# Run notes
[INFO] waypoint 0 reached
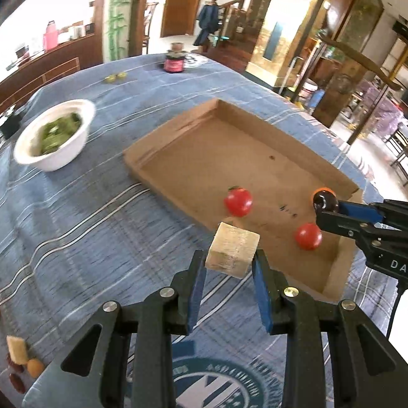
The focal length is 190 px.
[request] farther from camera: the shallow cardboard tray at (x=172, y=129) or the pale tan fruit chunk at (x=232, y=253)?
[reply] The shallow cardboard tray.
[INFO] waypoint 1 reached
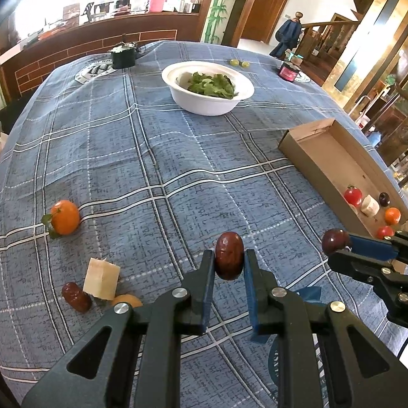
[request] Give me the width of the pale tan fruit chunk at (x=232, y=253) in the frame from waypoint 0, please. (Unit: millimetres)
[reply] 26 mm.
